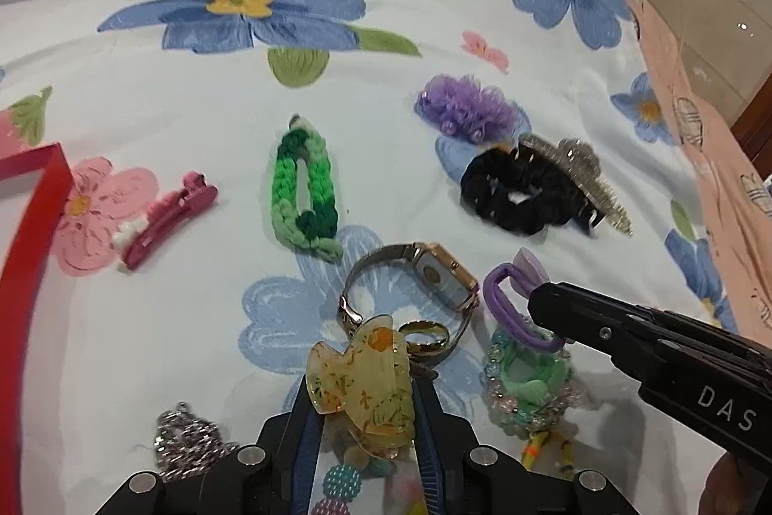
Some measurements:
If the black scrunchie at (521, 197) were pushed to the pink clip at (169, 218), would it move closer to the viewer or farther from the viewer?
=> Closer
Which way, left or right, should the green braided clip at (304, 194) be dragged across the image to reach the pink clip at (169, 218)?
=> Left
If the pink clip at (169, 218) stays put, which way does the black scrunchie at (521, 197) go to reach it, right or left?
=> Left
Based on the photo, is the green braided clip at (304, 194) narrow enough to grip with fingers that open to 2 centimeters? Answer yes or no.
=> No
